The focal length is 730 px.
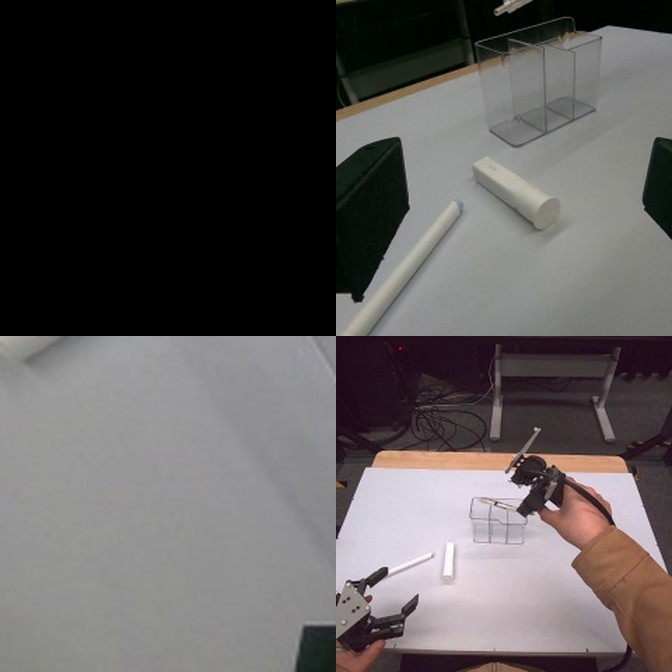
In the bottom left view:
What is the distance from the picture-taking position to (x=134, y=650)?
0.283 metres

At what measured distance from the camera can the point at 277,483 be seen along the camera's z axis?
27.8 centimetres

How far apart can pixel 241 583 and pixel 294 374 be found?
8.4 centimetres

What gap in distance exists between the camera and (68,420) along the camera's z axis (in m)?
0.299

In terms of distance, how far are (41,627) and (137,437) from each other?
8.0cm

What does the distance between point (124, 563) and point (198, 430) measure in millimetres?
58

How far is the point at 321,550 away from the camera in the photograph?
27.1cm

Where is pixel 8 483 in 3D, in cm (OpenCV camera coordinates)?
(-5.8, -0.7, 30.2)

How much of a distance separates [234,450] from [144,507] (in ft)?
0.133

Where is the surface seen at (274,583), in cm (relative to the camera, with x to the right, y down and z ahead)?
(4.0, 3.0, 27.4)

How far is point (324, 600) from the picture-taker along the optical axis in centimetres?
26.8

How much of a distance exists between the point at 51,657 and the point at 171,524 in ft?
0.219

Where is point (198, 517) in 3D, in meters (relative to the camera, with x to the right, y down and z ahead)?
(0.012, 0.005, 0.284)

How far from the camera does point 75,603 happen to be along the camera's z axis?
291mm

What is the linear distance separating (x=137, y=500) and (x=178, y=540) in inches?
0.85

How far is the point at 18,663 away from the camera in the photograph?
0.961ft

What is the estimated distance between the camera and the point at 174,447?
289 mm

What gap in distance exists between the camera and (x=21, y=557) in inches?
11.70
